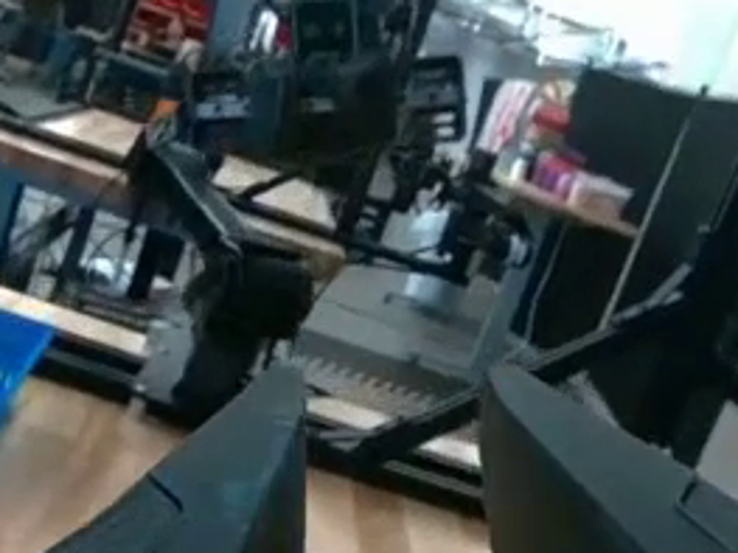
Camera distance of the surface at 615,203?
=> 4.51 m
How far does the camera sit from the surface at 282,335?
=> 0.76 m
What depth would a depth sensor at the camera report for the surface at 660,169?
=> 4.42 m
